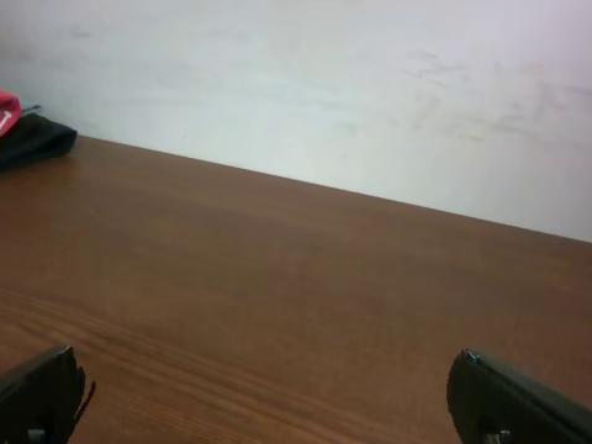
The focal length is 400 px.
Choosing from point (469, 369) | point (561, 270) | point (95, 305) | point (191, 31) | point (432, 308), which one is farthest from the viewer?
point (191, 31)

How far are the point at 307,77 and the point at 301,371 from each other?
1.361 ft

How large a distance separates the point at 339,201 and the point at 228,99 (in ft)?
0.762

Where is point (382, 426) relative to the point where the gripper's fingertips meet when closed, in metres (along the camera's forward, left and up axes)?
(0.190, -0.068, -0.108)

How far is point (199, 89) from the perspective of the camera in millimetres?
615

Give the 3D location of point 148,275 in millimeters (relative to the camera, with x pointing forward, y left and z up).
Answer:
(388, 147, -53)

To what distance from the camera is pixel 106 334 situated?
0.315 m

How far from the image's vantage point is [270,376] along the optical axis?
0.306 m

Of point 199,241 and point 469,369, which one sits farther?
point 199,241

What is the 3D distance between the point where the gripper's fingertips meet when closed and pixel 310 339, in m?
0.261

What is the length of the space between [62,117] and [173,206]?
0.358m

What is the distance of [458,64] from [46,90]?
0.668 meters

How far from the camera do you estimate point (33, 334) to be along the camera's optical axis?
0.303 m

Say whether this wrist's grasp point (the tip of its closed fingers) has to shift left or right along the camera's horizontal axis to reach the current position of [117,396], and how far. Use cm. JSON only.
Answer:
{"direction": "left", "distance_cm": 11.7}

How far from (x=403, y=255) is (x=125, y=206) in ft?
1.156

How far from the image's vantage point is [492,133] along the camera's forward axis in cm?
55.6

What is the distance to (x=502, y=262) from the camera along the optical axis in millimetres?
506

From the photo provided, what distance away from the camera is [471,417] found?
0.292 feet

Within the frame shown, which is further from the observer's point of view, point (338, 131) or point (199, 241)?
point (338, 131)

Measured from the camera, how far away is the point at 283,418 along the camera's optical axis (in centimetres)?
27.6

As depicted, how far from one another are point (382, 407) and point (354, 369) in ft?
0.119

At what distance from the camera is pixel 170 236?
0.455 m

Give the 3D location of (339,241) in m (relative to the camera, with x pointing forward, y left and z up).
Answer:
(0.497, -0.052, -0.023)

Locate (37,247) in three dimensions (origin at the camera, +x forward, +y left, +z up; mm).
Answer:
(401, 273, -27)

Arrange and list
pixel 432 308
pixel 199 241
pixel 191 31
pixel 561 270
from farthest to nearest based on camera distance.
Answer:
pixel 191 31
pixel 561 270
pixel 199 241
pixel 432 308

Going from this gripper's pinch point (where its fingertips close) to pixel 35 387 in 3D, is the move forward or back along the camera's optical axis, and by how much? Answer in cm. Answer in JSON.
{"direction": "back", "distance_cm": 2.2}

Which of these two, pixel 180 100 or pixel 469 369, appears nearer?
pixel 469 369
